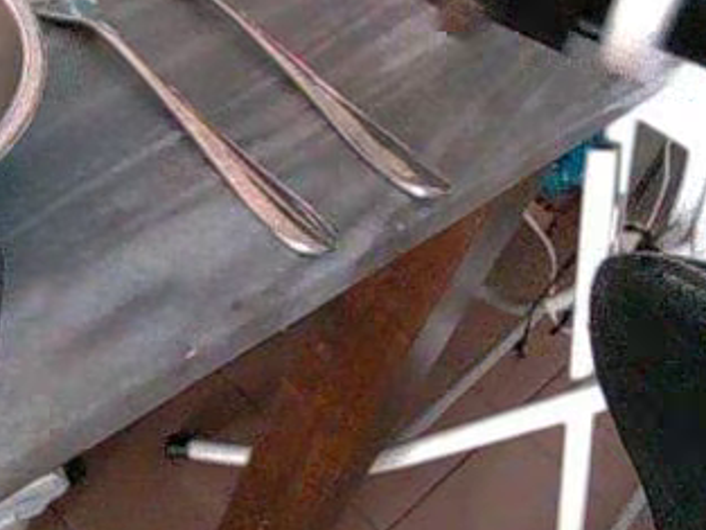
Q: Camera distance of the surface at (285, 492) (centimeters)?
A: 61.5 cm
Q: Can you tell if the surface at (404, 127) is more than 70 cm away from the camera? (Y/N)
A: N
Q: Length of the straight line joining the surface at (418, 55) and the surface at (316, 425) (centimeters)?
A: 29.0 cm
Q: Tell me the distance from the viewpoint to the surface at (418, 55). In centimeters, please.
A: 34.1 cm
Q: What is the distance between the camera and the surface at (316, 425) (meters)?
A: 0.567 m
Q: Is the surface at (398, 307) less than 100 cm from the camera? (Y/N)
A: Y
